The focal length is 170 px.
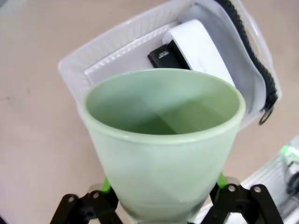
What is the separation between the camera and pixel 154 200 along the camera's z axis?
0.272ft

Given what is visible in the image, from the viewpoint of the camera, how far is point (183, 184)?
0.247ft

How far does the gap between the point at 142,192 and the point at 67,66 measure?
0.655ft

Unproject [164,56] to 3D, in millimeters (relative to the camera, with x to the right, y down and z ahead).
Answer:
(19, -99, 247)

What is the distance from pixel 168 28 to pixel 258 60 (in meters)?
0.16

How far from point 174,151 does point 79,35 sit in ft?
0.95

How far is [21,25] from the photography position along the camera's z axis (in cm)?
22.9

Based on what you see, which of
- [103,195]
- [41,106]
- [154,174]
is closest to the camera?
[154,174]

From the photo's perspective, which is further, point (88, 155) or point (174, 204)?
point (88, 155)

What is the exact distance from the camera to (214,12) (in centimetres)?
19.7

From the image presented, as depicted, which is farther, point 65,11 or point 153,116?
point 65,11

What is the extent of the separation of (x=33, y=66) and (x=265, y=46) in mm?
492

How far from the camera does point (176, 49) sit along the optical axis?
0.24 meters

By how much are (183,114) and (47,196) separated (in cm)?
36.0

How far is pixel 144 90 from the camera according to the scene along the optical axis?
12.4cm

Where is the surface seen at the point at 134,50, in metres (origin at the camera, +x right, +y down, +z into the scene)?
(-0.032, -0.122, 0.273)

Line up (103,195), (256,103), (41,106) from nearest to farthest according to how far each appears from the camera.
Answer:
1. (103,195)
2. (256,103)
3. (41,106)

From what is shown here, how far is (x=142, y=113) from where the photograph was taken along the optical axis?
0.13 metres

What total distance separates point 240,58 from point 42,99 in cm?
34.2

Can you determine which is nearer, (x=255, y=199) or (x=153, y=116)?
(x=255, y=199)

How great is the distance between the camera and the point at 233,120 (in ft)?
0.22

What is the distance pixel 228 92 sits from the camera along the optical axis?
9.6 cm

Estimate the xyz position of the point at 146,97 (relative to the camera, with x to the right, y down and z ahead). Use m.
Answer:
(-0.005, -0.018, 0.127)
